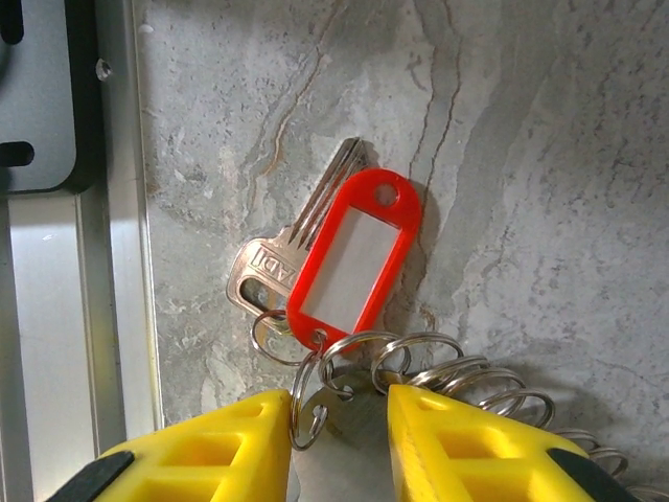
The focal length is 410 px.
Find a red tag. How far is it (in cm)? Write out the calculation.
Location: (377, 199)
Edges: (313, 348), (396, 173)
Size in the image = √((396 - 313)² + (348 - 173)²) = 194 px
Physical size ≈ 4.9 cm
Depth = focal length × physical size / size in the image = 410 × 4.9 / 194 = 10.4 cm
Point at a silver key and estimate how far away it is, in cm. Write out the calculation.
Location: (268, 264)
Edges: (242, 307), (346, 139)
Size in the image = √((346 - 242)² + (307 - 139)²) = 198 px
Physical size ≈ 5.1 cm
Depth = focal length × physical size / size in the image = 410 × 5.1 / 198 = 10.6 cm
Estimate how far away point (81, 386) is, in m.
0.114
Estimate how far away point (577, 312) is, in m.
0.101
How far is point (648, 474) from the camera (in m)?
0.102
